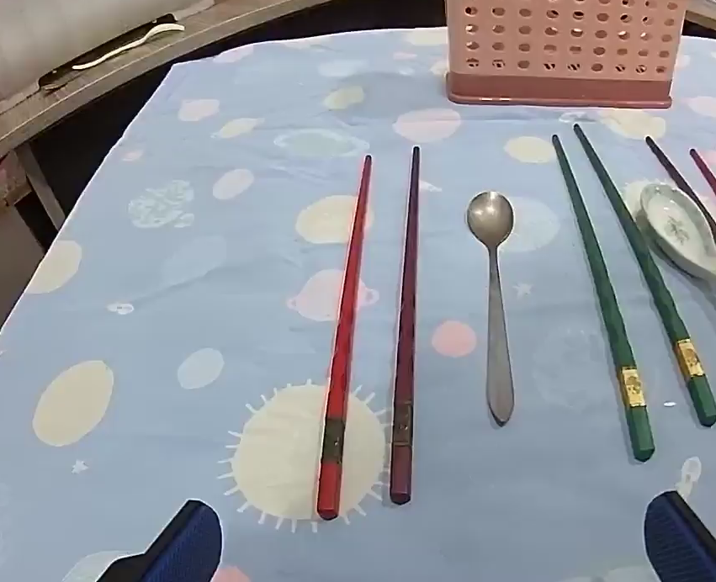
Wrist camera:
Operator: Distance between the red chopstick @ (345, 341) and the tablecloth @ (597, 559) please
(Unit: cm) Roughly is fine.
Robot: Around 14cm
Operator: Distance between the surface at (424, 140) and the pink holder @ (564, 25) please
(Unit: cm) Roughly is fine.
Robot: Around 13cm
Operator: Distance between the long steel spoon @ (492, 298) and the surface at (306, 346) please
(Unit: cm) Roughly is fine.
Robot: Around 9cm
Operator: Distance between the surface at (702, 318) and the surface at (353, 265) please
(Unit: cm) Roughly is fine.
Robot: Around 17cm
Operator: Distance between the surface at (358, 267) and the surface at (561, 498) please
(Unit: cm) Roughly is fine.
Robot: Around 15cm
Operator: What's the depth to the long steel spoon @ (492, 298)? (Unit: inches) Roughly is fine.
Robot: Around 9in
